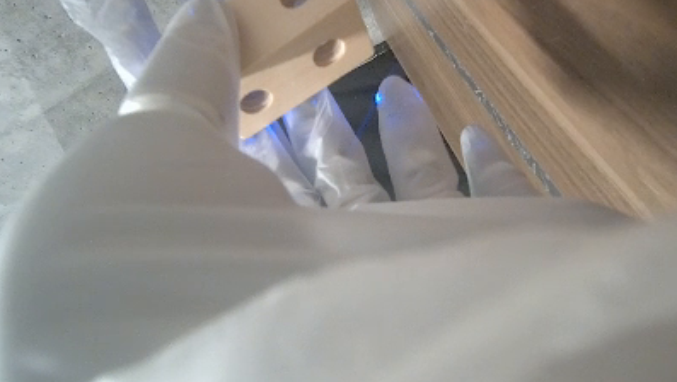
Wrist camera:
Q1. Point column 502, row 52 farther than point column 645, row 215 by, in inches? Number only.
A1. 2.9

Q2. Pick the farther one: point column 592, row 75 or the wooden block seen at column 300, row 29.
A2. point column 592, row 75

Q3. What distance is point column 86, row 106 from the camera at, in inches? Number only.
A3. 30.4

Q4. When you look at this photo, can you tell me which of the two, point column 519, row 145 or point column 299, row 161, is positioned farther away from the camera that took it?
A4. point column 519, row 145

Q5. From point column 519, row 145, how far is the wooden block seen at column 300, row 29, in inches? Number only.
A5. 9.5

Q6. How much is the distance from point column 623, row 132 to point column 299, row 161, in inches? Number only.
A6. 5.8

